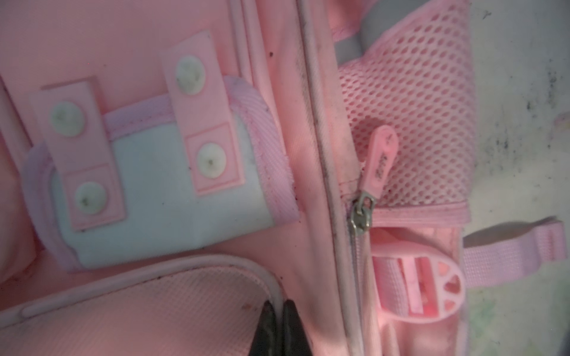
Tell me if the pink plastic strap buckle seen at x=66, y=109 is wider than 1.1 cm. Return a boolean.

true

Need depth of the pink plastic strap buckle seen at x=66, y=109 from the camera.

~8 cm

